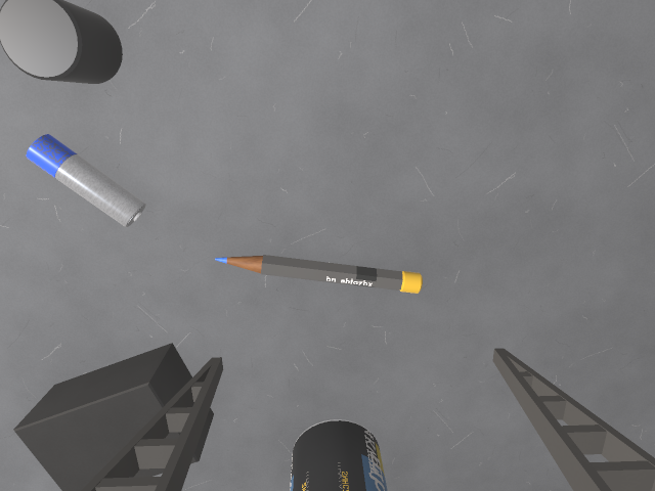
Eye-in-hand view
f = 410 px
In which direction and by how much should the end effector translate sideways to align with the cylinder seen at (59, 41)?

Looks like 4.1 inches left.

Tell me how to nudge the arm so it's aiming right at the pencil.

0.4 inches left and 0.3 inches up, then it's aligned.

With respect to the gripper, is the box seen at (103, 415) located on the left or on the right?

Left, as far as I can tell.

the surface at (300, 5) or the surface at (30, 166) closer to fingers

That's the surface at (300, 5).

